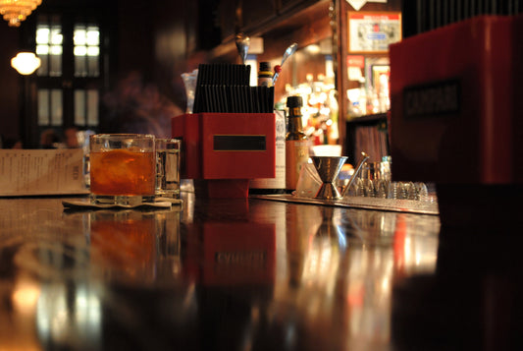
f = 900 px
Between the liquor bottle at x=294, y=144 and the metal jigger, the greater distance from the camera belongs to the liquor bottle.
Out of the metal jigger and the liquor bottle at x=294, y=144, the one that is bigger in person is the liquor bottle.
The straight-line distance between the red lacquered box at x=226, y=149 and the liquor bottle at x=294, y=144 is 0.2 m.
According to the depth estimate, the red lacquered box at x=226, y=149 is 1.8 m from the camera.
